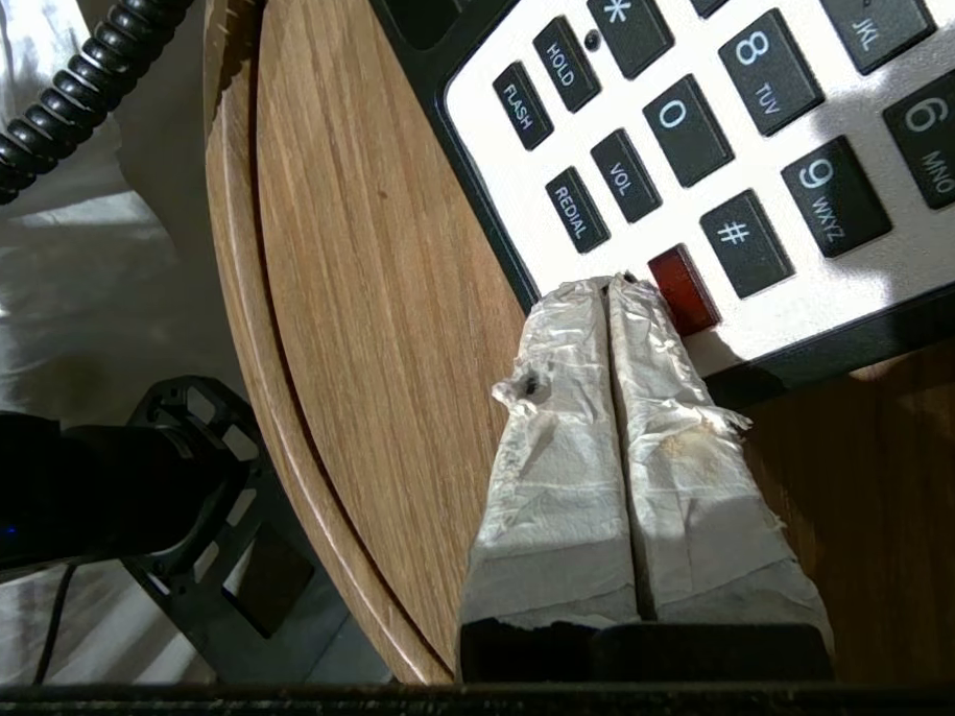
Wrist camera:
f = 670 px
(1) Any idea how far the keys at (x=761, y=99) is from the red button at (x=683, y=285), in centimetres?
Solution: 3.2
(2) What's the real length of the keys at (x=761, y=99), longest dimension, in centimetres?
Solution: 1.5
